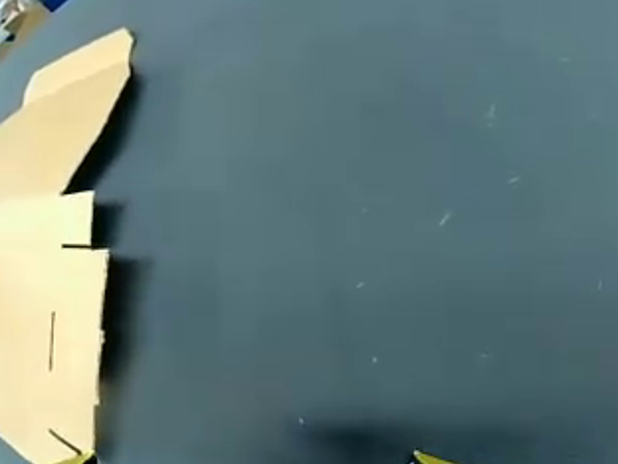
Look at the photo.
The distance between the lens and the spot at pixel [90, 6] is 42 centimetres.
The spot at pixel [131, 40] sits 34 centimetres from the camera.
Checking the spot at pixel [157, 183] against the spot at pixel [492, 6], the farther from the camera turns out to be the spot at pixel [157, 183].
Measured point to point, the spot at pixel [492, 6] and the spot at pixel [478, 187] are 12 centimetres apart.
Out of the spot at pixel [189, 207] and the spot at pixel [62, 46], closest to the camera is the spot at pixel [189, 207].
The spot at pixel [478, 187] sits 18 centimetres from the camera.
Going straight from the spot at pixel [189, 207] to the spot at pixel [90, 6] covers 38 centimetres.
